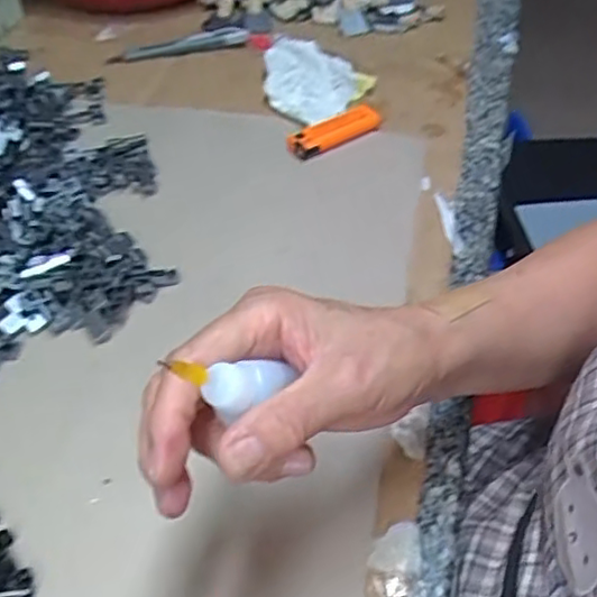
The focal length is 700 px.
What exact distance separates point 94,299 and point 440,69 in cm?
38.9

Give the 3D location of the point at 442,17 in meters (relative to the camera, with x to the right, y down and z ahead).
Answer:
(0.149, -0.289, 0.714)

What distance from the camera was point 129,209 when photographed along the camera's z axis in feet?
1.685

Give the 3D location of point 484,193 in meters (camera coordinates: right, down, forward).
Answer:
(0.147, -0.083, 0.544)

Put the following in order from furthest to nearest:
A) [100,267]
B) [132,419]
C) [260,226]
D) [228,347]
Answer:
[260,226], [100,267], [132,419], [228,347]

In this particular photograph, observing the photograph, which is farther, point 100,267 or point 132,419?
point 100,267

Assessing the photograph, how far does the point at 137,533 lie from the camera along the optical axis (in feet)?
1.136

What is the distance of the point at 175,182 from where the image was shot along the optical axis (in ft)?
1.738

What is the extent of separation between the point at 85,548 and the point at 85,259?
192 millimetres

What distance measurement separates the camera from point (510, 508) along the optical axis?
0.401 metres

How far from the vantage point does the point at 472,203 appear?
53.6 centimetres

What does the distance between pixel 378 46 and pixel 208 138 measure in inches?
8.96

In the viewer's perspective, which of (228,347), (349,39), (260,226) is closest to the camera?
(228,347)

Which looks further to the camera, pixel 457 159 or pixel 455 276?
pixel 457 159

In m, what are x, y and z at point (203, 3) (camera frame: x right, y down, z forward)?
(-0.097, -0.304, 0.731)

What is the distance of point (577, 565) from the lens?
26.0cm

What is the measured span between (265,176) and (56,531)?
0.301 meters

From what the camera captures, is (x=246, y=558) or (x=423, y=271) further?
(x=423, y=271)

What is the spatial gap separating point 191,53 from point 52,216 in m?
0.249

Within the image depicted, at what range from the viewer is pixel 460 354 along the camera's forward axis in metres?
0.313

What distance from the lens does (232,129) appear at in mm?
556

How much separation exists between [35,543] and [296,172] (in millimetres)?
321

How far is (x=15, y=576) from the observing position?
1.080 feet
